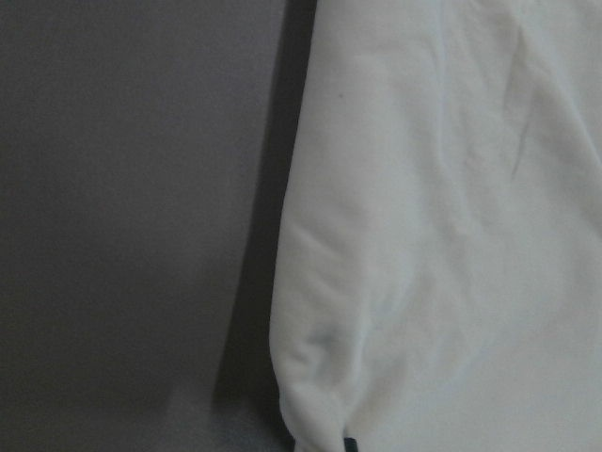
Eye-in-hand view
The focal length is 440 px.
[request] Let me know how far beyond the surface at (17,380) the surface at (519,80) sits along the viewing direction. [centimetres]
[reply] 6 cm
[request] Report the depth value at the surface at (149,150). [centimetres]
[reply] 13 cm
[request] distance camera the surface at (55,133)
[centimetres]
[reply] 12 cm
